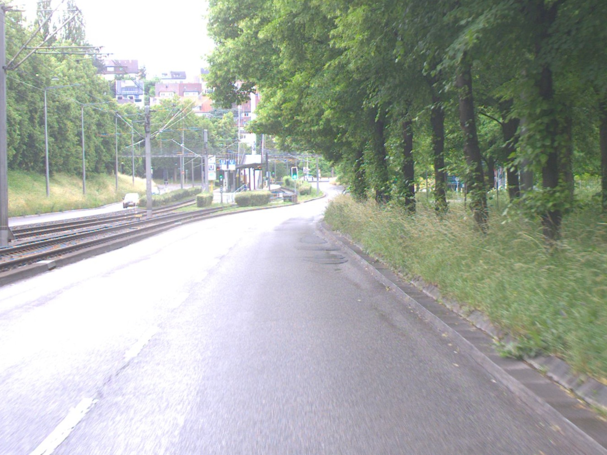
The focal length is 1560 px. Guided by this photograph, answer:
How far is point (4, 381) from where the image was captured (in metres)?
12.5

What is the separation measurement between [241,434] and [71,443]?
1052 millimetres

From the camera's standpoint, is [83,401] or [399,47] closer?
[83,401]

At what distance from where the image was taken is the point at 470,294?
18.1 m

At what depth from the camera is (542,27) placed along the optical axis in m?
19.4

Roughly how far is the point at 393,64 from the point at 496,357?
767 inches

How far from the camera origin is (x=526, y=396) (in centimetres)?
1162

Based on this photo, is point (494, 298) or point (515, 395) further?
point (494, 298)

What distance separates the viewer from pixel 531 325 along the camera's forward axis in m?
14.1

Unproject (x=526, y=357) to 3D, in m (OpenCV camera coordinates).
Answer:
(1.87, 1.09, 13.18)

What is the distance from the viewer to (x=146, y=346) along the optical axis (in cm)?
1509

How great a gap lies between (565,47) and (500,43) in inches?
34.0

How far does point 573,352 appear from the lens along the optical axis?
40.2ft

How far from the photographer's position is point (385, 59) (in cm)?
3185

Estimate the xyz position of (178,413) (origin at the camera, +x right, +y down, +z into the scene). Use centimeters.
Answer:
(-86, 127, 1078)

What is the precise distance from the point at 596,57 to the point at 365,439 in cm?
978

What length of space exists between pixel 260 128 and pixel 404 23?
1312 inches

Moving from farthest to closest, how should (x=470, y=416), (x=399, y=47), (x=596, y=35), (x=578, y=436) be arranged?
(x=399, y=47), (x=596, y=35), (x=470, y=416), (x=578, y=436)

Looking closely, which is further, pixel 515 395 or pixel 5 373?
pixel 5 373

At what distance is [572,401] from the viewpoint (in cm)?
1059

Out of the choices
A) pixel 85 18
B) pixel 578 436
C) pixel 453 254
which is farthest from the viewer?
pixel 85 18

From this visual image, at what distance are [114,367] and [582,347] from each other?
4101 mm

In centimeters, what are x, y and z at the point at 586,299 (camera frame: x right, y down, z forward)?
(249, 63, 1374)
